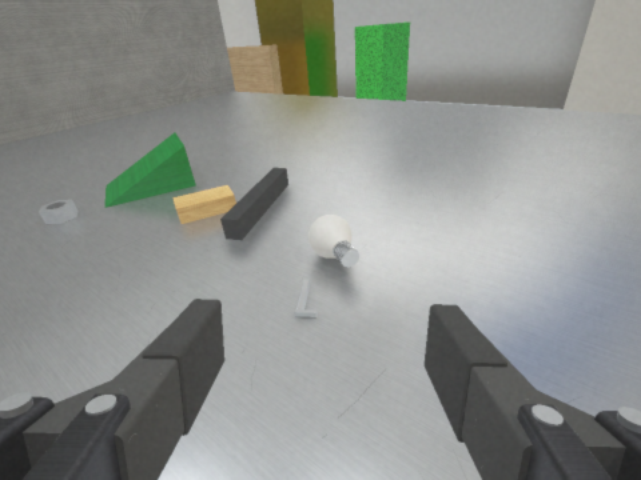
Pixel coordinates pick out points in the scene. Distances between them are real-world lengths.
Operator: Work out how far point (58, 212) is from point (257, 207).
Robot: 243 mm.
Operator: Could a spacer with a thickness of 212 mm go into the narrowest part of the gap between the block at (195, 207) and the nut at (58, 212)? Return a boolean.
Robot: False
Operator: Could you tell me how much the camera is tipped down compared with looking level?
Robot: 32 degrees.
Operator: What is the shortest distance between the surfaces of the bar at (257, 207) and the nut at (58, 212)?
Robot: 217 mm.
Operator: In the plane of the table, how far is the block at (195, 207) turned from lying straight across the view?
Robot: 26 degrees.
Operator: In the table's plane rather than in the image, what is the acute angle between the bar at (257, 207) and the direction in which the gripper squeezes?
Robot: 76 degrees.
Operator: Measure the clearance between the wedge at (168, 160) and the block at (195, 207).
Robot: 73 mm.
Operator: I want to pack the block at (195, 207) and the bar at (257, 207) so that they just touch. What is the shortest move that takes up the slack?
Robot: 19 mm.
